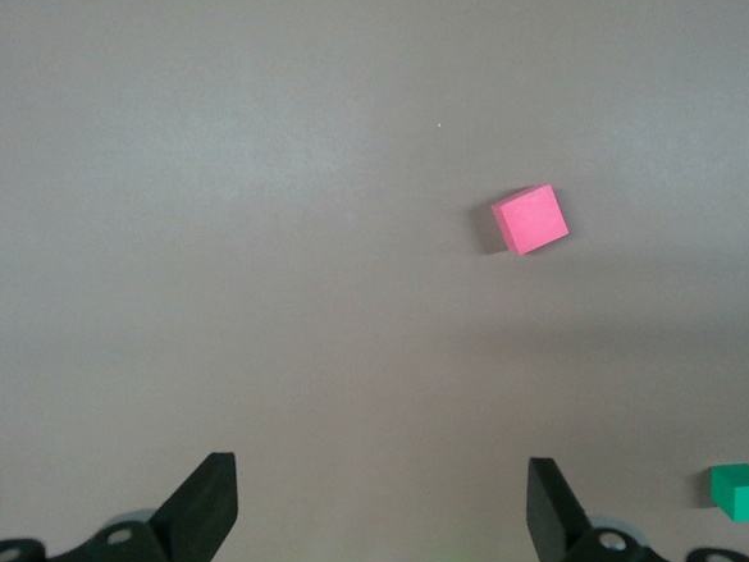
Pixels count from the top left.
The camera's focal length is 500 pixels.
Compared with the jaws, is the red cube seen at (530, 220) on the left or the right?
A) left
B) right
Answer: B
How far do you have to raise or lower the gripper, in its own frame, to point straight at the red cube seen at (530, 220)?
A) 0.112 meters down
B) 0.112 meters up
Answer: B
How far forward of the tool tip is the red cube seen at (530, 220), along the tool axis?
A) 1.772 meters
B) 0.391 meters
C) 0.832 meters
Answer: B
